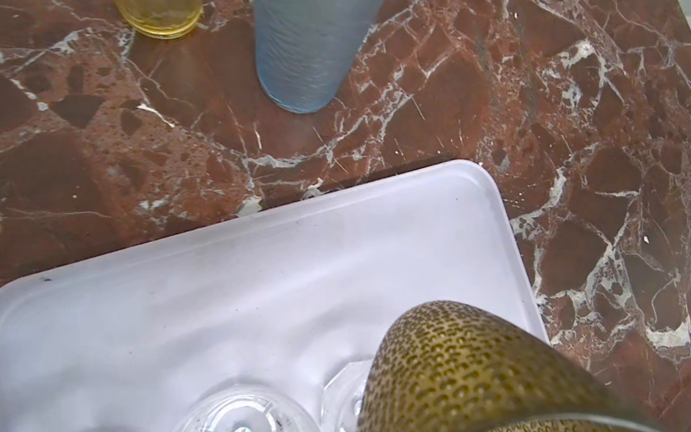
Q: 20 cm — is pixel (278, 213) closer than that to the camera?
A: no
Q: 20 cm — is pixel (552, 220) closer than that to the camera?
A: no
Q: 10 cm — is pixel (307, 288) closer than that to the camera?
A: no
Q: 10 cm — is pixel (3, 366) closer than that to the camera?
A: no
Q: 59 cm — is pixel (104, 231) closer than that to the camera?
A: yes
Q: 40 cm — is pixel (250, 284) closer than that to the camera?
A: yes
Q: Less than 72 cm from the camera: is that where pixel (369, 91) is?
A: yes
